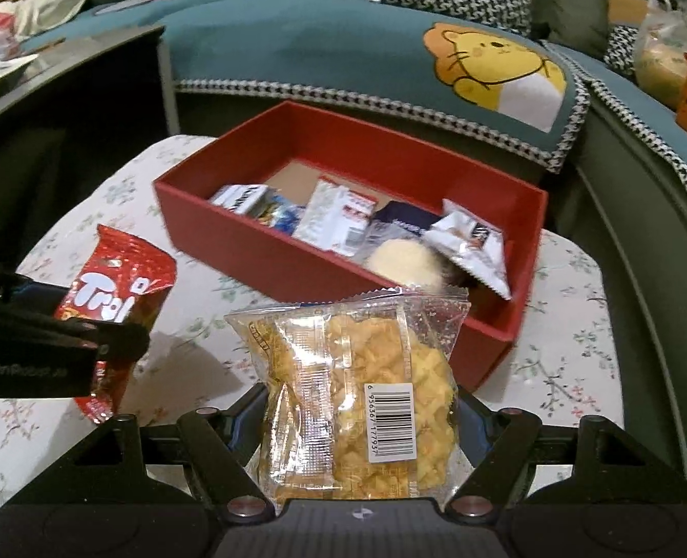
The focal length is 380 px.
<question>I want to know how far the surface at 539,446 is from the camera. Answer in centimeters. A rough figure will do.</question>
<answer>Approximately 8 cm.</answer>
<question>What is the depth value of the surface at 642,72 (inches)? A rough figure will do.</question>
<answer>It's about 19 in away.</answer>
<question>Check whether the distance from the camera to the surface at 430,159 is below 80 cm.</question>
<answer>yes</answer>
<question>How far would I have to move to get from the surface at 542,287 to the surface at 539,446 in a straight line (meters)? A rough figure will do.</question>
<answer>That's roughly 0.28 m.</answer>
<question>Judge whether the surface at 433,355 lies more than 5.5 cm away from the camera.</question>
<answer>yes</answer>
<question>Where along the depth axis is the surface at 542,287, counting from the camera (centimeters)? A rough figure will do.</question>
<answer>Roughly 32 cm.</answer>
